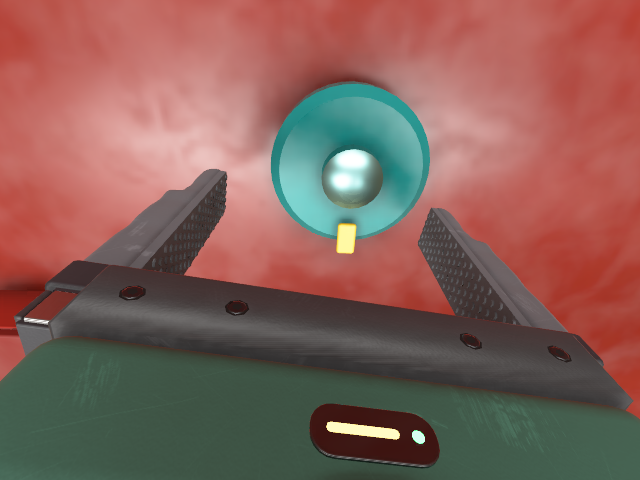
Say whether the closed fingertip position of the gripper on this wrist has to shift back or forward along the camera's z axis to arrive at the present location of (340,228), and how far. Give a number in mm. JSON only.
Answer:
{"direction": "forward", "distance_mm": 30}

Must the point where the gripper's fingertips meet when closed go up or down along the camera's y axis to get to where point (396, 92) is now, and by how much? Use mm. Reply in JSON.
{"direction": "up", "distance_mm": 76}

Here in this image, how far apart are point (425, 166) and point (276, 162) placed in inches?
3.61

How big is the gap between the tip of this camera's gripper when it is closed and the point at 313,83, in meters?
0.08

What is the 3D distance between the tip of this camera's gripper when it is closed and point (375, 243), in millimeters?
88

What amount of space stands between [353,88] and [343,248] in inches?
3.82

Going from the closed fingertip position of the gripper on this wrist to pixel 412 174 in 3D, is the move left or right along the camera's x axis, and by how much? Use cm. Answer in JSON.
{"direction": "right", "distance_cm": 5.3}

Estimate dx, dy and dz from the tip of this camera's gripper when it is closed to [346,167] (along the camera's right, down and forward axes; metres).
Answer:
(0.011, -0.023, 0.001)

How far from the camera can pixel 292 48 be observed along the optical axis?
0.20m

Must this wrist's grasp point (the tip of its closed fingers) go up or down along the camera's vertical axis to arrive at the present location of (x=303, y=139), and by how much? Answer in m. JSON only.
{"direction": "up", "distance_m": 0.042}

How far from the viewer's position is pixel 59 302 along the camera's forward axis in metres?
0.07

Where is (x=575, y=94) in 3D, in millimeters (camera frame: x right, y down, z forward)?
(160, -91, 210)

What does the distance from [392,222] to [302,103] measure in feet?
0.31

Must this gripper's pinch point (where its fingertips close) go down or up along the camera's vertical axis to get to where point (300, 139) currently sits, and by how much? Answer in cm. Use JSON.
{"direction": "up", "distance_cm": 4.2}

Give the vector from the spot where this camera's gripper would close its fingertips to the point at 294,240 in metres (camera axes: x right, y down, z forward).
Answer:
(-0.024, 0.017, 0.075)

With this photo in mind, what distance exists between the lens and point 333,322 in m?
0.07

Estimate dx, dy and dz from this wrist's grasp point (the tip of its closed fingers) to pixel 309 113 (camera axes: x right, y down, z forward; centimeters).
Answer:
(-1.0, -5.5, 0.4)

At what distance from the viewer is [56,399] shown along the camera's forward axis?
0.148 ft

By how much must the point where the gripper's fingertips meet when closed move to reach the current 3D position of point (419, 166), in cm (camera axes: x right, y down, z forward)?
(5.7, -2.8, 1.9)

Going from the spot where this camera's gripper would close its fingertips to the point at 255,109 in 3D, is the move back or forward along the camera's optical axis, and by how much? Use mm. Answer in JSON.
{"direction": "forward", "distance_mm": 29}
